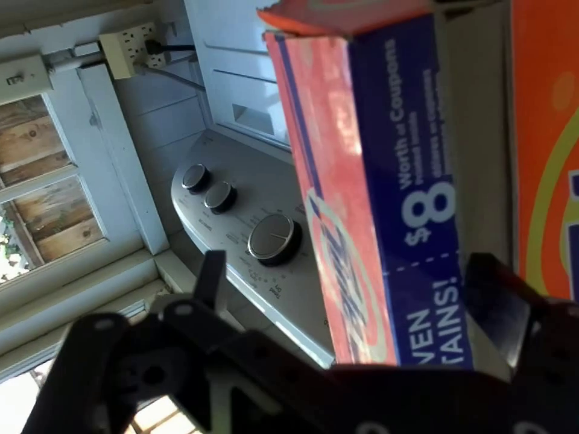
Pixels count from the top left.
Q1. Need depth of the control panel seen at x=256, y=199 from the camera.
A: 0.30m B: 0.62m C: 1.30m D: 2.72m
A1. B

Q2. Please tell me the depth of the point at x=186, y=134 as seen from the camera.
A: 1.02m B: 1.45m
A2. A

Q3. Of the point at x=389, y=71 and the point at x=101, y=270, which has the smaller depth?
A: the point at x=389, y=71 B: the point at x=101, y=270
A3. A

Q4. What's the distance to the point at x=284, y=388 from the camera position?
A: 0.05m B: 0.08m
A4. B

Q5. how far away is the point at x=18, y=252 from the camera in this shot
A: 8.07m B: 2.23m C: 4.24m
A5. B

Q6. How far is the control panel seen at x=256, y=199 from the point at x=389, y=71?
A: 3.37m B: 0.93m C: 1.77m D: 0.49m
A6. D

